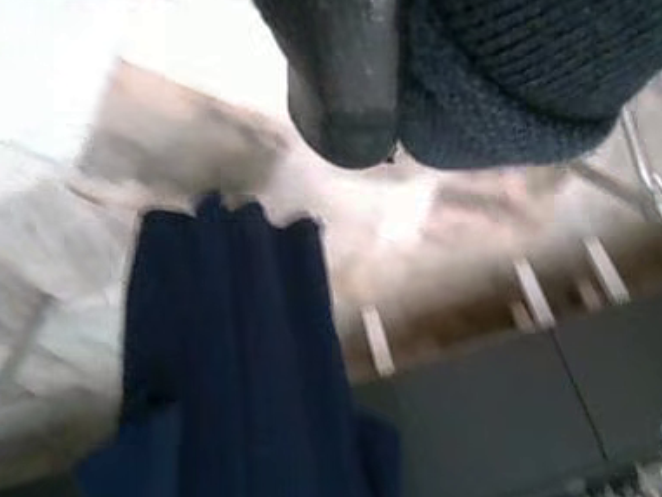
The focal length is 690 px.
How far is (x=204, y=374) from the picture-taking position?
0.878 meters

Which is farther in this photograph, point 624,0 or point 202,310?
point 202,310

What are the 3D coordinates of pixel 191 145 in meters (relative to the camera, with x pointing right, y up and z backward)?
(-0.215, 0.162, -1.094)

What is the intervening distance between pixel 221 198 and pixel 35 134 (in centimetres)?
27.4

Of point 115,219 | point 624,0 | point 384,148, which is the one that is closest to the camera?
point 624,0

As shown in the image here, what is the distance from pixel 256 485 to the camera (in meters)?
0.837

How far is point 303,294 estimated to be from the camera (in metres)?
1.056

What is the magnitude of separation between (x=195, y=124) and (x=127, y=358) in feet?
1.208

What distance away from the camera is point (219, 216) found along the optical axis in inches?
40.48

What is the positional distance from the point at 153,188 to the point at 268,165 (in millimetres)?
190

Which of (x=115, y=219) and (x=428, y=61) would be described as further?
(x=115, y=219)

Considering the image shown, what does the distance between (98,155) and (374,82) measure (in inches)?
42.12

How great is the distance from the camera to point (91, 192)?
1.136 meters

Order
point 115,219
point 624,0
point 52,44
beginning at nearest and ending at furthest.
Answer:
point 624,0
point 52,44
point 115,219

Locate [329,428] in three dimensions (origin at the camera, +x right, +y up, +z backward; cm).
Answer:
(0.0, -24.0, -94.4)

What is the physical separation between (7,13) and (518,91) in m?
0.922

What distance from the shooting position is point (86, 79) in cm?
94.8

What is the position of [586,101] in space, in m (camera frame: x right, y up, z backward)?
(0.027, 0.016, -0.071)

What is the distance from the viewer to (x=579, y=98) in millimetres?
71

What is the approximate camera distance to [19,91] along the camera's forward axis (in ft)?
3.096

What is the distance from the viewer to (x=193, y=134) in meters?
1.076

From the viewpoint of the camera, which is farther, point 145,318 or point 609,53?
point 145,318
